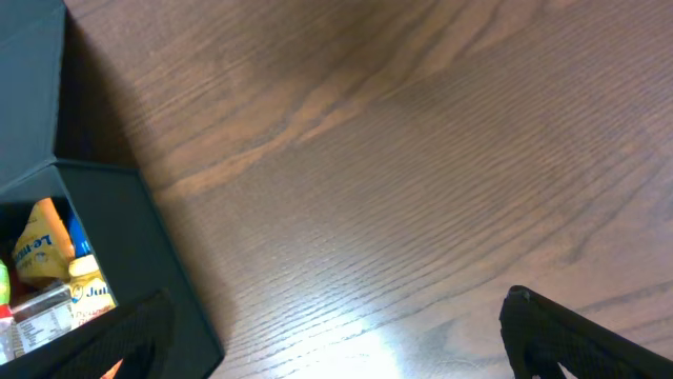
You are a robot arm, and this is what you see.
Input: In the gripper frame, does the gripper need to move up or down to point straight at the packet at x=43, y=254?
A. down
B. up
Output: A
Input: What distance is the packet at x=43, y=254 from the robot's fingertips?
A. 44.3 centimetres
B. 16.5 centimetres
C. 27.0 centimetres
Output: C
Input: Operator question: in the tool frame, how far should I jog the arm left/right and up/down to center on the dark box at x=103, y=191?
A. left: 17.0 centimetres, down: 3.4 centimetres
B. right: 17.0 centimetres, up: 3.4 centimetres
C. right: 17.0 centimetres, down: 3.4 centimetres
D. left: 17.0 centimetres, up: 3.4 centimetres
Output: A
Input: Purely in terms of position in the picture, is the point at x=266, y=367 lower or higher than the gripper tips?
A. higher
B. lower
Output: B
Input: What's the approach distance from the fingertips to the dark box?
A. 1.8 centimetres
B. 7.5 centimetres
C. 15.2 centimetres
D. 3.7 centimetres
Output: C
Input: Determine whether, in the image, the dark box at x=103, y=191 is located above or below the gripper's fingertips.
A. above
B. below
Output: A
